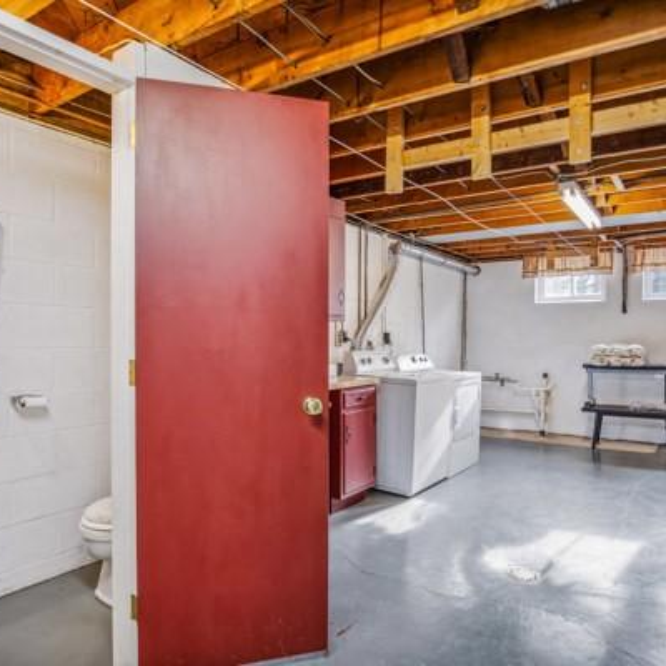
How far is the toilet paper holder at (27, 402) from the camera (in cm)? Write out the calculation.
Opposite edges: (11, 403), (48, 401)
Actual size ≈ 18.6 cm
Size in the image = √((48 − 11)² + (403 − 401)²) = 37 px
Focal length ≈ 520 px
Distance = focal length × actual size / size in the image = 520 × 18.6 / 37 = 261.4 cm
